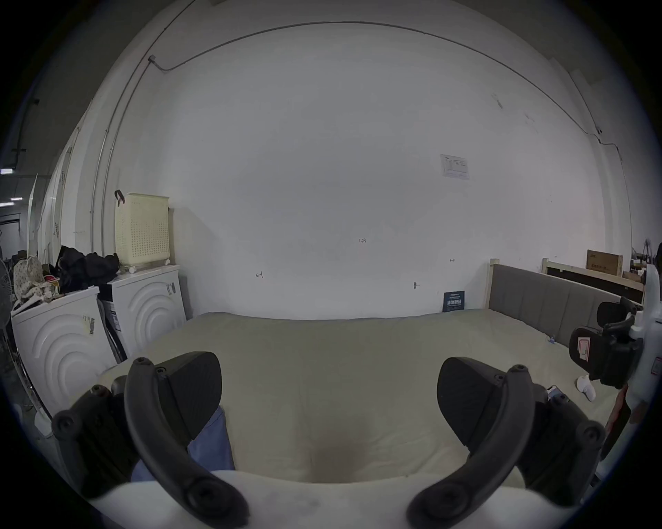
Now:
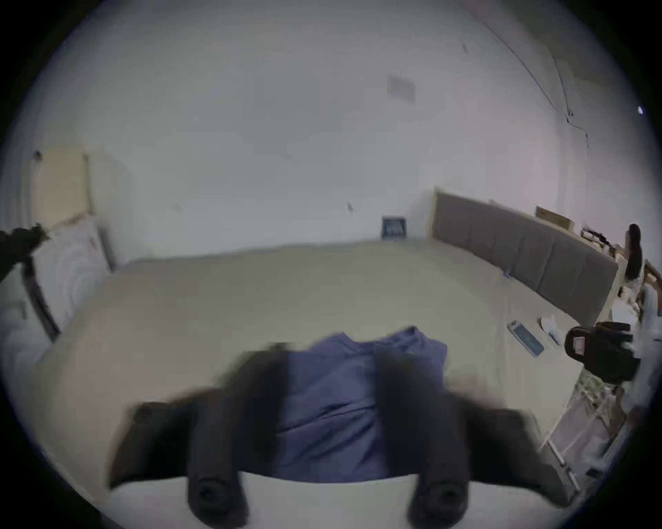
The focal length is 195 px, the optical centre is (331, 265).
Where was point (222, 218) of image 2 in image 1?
[296, 287]
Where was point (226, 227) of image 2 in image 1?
[299, 295]
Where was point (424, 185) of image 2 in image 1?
[481, 258]
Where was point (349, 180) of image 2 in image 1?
[412, 258]
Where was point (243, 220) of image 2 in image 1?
[316, 291]
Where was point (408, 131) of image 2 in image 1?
[463, 205]
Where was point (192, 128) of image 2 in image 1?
[270, 201]
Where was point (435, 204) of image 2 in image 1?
[491, 276]
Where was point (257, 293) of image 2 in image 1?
[327, 361]
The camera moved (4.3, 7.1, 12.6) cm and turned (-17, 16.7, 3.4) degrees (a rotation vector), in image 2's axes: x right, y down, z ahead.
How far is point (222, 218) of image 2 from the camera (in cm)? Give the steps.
In image 1: (296, 287)
Lens distortion: too large to triangulate
Estimated depth: about 93.5 cm
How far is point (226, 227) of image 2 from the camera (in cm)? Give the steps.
In image 1: (299, 295)
Lens distortion: too large to triangulate
Estimated depth: about 95.8 cm
